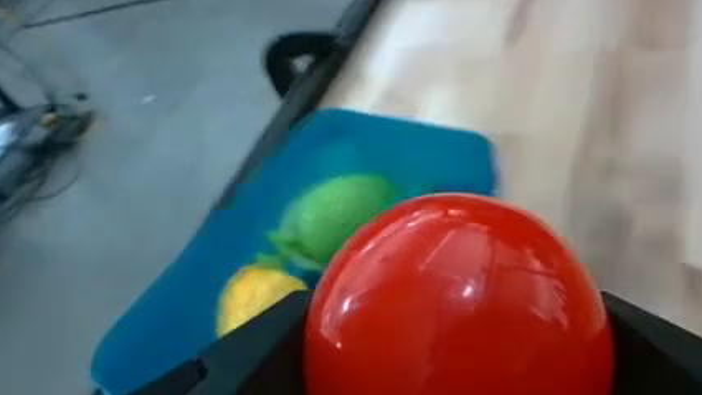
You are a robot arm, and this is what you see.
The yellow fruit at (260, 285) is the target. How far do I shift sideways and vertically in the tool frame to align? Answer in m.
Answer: 0.081 m to the left and 0.067 m down
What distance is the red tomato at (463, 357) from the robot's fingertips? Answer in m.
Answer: 0.034 m
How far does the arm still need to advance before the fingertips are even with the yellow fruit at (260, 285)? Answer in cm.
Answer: 14.6 cm
